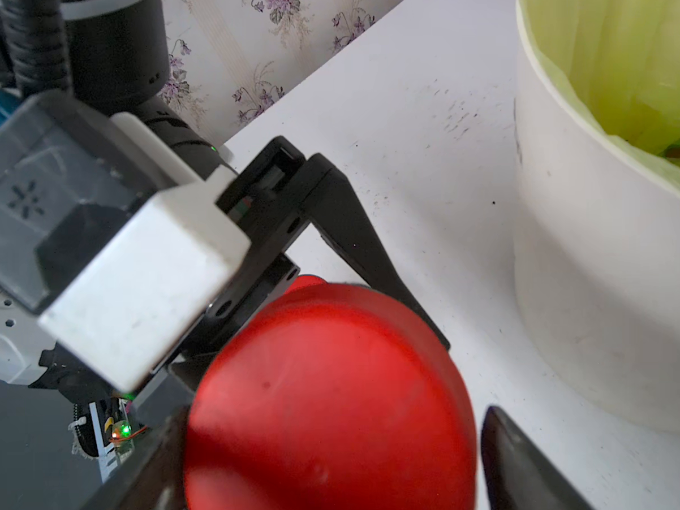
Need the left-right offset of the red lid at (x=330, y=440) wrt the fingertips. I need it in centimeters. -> 0.2 centimeters left
